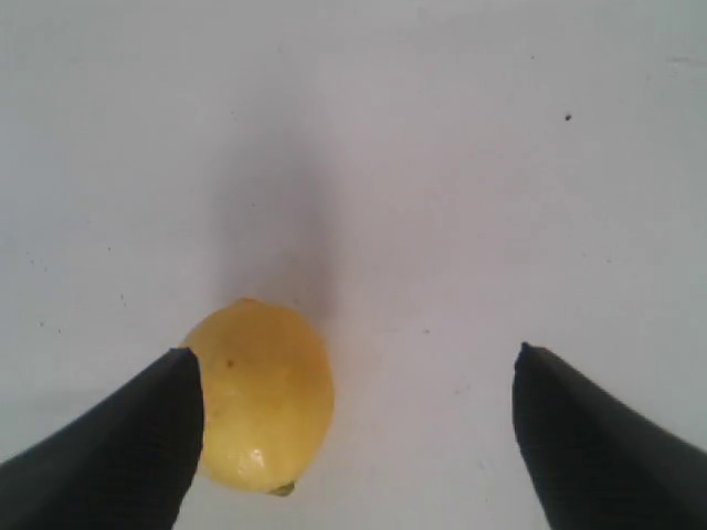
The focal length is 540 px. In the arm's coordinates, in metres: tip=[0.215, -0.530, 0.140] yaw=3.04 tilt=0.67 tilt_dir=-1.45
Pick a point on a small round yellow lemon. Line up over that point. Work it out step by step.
Small round yellow lemon: pixel (266, 391)
Spot straight below the gripper: (397, 394)
Gap right in the image ~ -0.034 m
Gap up in the image ~ 0.000 m
Image right, in the arm's axes = (cos(yaw), sin(yaw)) = (cos(3.04), sin(3.04)) = (-0.995, 0.101)
Image up, in the arm's axes = (-sin(yaw), cos(yaw)) = (-0.101, -0.995)
Move = gap right * image right + gap up * image up = -0.034 * (-0.995, 0.101) + 0.000 * (-0.101, -0.995) = (0.034, -0.003) m
New position = tip + move = (0.215, -0.530) + (0.034, -0.003) = (0.249, -0.533) m
Length of the move = sqrt(0.034**2 + (-0.003)**2) = 0.034 m
Lined up before moving (within 0.02 m)? 0.034 >= 0.02, so no
